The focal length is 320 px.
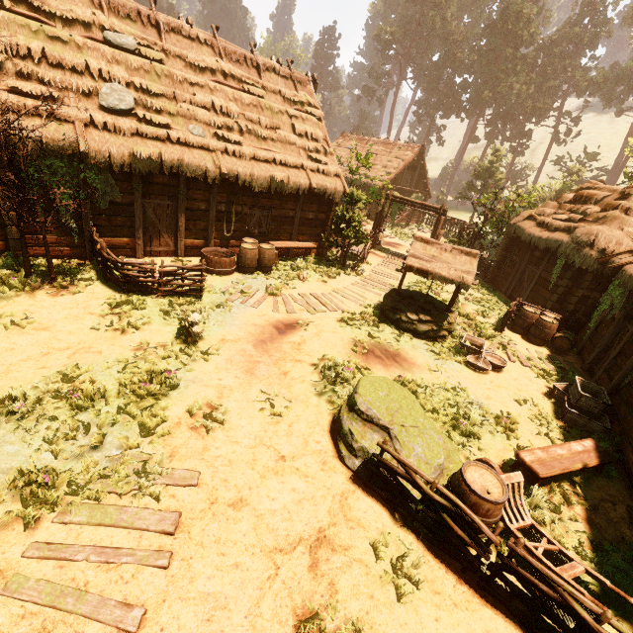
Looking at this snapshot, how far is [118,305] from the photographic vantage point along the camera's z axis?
8.10 metres

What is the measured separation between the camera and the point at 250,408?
20.5 feet

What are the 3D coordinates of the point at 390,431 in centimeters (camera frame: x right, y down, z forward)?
(127, 199, 547)

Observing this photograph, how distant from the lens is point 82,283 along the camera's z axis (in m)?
8.80

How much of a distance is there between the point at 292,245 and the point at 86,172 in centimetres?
753

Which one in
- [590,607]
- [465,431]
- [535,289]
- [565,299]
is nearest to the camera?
[590,607]

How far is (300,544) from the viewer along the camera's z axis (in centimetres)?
440

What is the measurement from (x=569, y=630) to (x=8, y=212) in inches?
545

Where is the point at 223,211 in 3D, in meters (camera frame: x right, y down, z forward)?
(-3.67, -4.14, 12.44)

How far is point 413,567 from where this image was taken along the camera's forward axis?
14.0 feet

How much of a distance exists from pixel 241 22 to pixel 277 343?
100968 mm

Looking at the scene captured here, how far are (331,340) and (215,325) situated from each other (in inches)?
128

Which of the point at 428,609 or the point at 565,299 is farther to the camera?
the point at 565,299

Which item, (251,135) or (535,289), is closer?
(251,135)

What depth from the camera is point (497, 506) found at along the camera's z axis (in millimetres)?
4230

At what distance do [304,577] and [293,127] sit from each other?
15645mm

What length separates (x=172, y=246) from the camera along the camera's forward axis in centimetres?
1201

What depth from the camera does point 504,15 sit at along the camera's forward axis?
43.8 metres

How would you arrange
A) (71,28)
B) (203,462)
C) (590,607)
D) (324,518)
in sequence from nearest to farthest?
(590,607) → (324,518) → (203,462) → (71,28)

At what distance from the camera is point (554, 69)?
4569 cm

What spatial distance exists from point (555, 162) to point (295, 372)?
62264 mm

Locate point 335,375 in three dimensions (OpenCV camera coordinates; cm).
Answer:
(45, 137, 735)

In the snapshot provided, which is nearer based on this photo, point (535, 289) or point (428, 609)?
point (428, 609)
